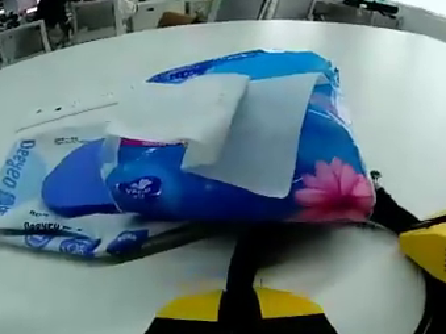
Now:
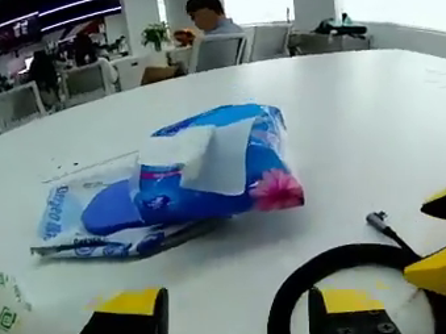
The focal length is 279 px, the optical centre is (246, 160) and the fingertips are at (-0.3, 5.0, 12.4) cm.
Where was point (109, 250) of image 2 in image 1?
[69, 245]
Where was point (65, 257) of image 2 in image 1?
[14, 244]
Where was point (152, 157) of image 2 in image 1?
[145, 114]
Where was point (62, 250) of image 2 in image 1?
[10, 235]
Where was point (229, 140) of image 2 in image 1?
[273, 102]
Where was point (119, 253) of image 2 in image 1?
[81, 252]
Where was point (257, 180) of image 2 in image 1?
[304, 175]
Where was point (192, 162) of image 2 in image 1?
[208, 130]
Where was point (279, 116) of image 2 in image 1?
[337, 79]
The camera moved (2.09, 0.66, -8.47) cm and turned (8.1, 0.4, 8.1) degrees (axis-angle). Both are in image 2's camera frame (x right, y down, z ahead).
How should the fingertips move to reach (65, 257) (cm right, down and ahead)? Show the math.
In image 1: (14, 244)
Lens distortion: too large to triangulate
Depth ≈ 20.7 cm
Right of the camera ≈ -16.7 cm
Down from the camera ≈ 8.9 cm
Offset = (right, down, depth) − fingertips = (-16.7, 8.9, 20.7) − (-0.3, 5.0, 12.4) = (-16.4, 3.9, 8.3) cm
Would the fingertips close on that exact spot? no
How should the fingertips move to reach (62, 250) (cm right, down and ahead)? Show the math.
In image 1: (10, 235)
Lens distortion: too large to triangulate
Depth ≈ 20.6 cm
Right of the camera ≈ -16.9 cm
Down from the camera ≈ 8.2 cm
Offset = (right, down, depth) − fingertips = (-16.9, 8.2, 20.6) − (-0.3, 5.0, 12.4) = (-16.6, 3.2, 8.2) cm
Would the fingertips close on that exact spot? no
